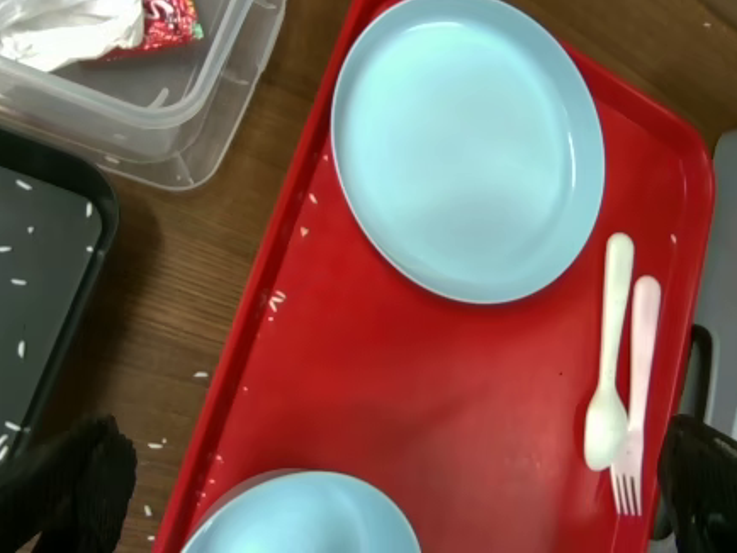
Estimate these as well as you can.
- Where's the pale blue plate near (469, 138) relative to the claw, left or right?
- Right.
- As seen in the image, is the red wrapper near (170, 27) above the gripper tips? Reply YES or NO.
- YES.
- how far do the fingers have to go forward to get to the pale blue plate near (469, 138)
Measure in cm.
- 26.7 centimeters.
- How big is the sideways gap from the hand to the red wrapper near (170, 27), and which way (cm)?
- 10.6 centimeters left.
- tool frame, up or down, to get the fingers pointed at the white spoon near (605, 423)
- Down.
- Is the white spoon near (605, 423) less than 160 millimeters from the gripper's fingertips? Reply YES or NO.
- NO.
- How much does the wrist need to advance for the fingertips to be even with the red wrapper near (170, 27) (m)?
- 0.206 meters.
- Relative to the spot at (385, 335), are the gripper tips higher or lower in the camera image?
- Lower.
